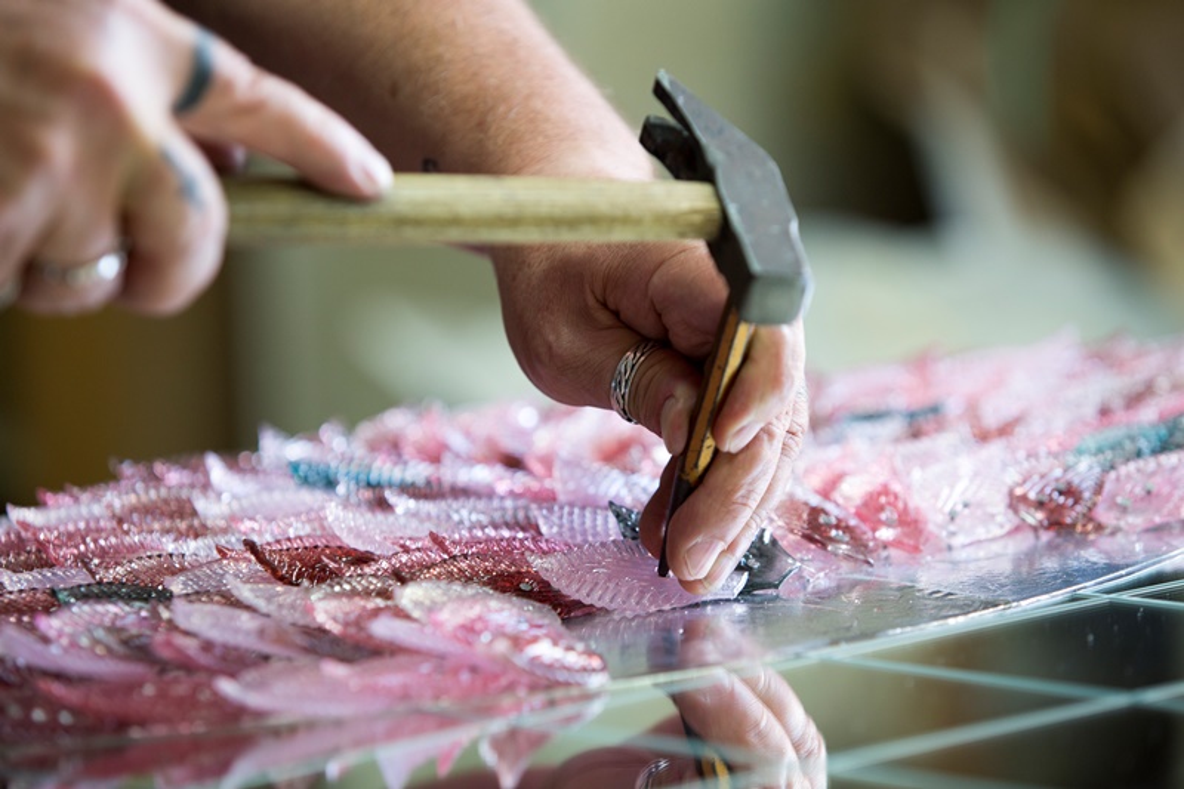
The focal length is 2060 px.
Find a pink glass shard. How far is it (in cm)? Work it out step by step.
Pixel: (620, 579)
Endpoints: (532, 564), (733, 597)
Size in the image = sqrt((733 - 532)**2 + (597 - 564)**2) = 204 px
Real size ~ 6.4 cm
Depth = focal length * real size / size in the image = 2060 * 6.4 / 204 = 64.6 cm
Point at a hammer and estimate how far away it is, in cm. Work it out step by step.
Pixel: (591, 213)
Endpoints: (227, 187), (804, 253)
Size in the image = sqrt((804 - 227)**2 + (253 - 187)**2) = 581 px
Real size ~ 16.3 cm
Depth = focal length * real size / size in the image = 2060 * 16.3 / 581 = 57.8 cm
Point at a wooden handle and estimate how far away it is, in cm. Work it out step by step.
Pixel: (474, 209)
Endpoints: (234, 213), (718, 209)
Size in the image = sqrt((718 - 234)**2 + (213 - 209)**2) = 484 px
Real size ~ 13.1 cm
Depth = focal length * real size / size in the image = 2060 * 13.1 / 484 = 55.8 cm
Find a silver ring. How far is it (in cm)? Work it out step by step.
Pixel: (83, 271)
Endpoints: (33, 273), (126, 267)
Size in the image = sqrt((126 - 33)**2 + (273 - 267)**2) = 93 px
Real size ~ 2.3 cm
Depth = focal length * real size / size in the image = 2060 * 2.3 / 93 = 50.9 cm
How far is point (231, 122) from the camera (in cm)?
52.9
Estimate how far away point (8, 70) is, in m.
0.492
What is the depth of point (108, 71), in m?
0.495
